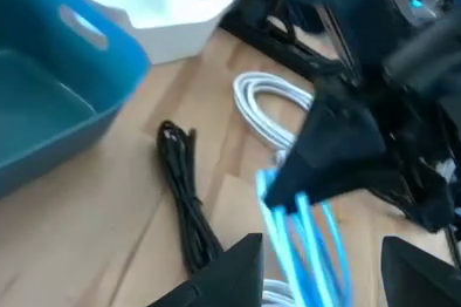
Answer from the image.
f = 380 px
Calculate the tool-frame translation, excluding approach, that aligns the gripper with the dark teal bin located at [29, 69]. Go 0.228 meters to the left and 0.039 meters up.
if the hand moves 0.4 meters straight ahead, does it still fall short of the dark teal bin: no
